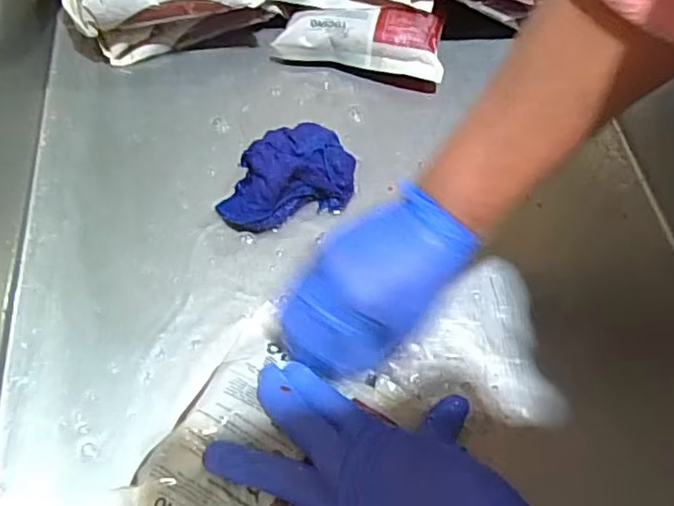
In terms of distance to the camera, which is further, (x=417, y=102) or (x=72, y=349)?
(x=417, y=102)

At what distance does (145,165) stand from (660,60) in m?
0.358

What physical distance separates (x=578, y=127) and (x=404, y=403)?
0.193 metres

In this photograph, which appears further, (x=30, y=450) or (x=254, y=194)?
(x=254, y=194)

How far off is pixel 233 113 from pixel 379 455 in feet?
1.039

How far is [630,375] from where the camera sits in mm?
576

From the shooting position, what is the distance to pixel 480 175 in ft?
1.112

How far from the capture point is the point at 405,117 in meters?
0.524

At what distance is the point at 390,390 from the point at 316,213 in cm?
14.4

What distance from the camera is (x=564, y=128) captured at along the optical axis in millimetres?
314

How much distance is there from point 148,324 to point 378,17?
0.313 metres

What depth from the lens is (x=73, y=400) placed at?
38.6 cm

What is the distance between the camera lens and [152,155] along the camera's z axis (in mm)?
492

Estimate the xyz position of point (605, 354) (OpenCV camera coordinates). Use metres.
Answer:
(0.251, 0.094, 0.586)

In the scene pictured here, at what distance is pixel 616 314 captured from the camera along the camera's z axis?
23.20 inches

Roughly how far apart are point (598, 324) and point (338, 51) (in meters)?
0.347

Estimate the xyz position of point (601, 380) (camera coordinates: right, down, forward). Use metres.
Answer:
(0.246, 0.118, 0.583)

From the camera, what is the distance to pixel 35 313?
40.8 cm

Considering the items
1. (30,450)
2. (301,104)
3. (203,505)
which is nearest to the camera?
(203,505)

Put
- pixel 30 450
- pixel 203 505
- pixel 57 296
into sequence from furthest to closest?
1. pixel 57 296
2. pixel 30 450
3. pixel 203 505

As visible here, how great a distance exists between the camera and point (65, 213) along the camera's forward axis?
45.0cm

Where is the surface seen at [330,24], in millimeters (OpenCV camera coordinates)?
(-6, -192, 529)
